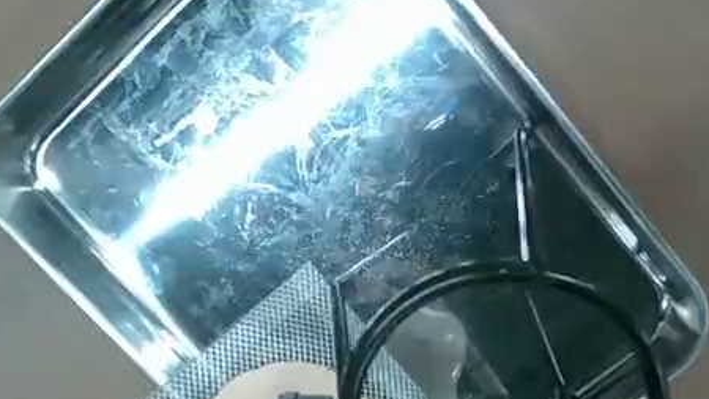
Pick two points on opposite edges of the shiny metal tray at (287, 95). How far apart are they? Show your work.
Real span ≈ 20.6 cm
Opposite edges: (147, 371), (520, 63)
Apparent span = √((520 - 147)² + (371 - 63)²) = 484 px
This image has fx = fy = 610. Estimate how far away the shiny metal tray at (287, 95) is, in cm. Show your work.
Distance = focal length × real span / apparent span = 610 × 20.6 / 484 = 26.0 cm
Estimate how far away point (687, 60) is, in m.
0.249
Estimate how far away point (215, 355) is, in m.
0.265
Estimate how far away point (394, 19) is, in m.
0.248
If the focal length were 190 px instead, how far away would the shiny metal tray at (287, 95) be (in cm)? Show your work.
Distance = focal length × real span / apparent span = 190 × 20.6 / 484 = 8.1 cm
